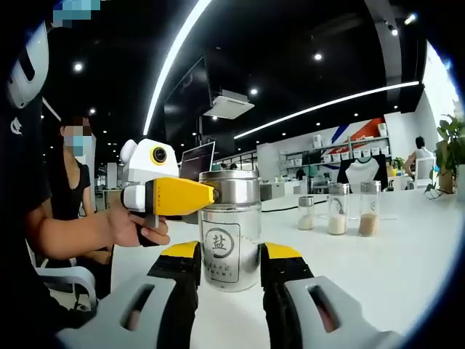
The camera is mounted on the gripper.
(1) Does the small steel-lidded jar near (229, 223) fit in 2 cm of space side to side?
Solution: no
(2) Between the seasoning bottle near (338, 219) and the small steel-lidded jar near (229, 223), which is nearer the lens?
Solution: small steel-lidded jar
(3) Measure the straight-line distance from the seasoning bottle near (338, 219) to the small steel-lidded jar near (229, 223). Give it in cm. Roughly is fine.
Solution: 32
